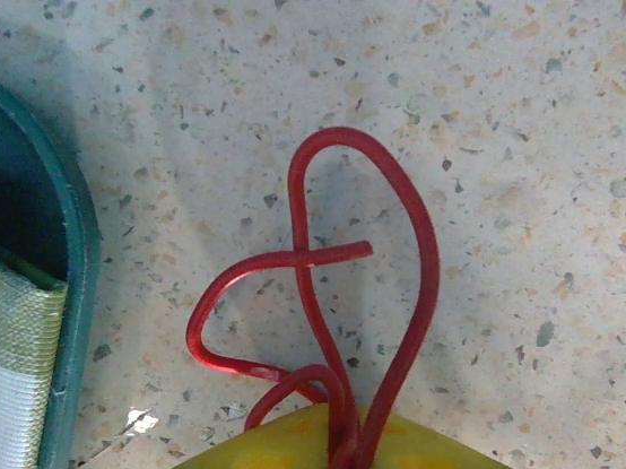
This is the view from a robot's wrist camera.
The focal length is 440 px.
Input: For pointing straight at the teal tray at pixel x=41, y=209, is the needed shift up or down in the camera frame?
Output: Up in the wrist-cam view.
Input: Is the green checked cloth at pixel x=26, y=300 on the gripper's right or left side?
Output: Looks like left.
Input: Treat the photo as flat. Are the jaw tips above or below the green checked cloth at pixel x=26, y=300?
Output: The jaw tips appear below the green checked cloth at pixel x=26, y=300 in the photo.
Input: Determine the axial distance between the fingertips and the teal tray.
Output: Around 13 mm to go.
